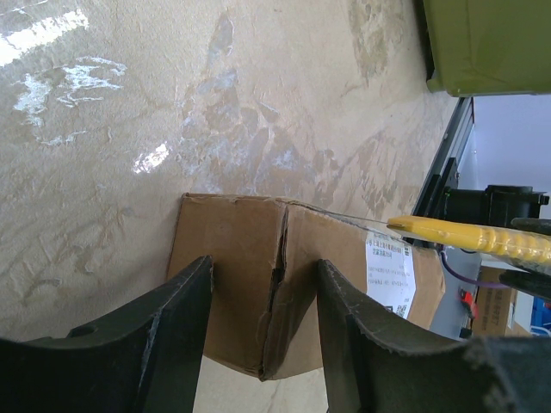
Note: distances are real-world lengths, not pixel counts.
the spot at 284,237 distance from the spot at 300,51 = 16.5 cm
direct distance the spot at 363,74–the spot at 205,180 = 21.5 cm
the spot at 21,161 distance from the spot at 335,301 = 12.0 cm
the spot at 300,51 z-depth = 24.0 cm
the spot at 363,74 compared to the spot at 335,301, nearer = the spot at 335,301
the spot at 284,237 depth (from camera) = 13.3 cm
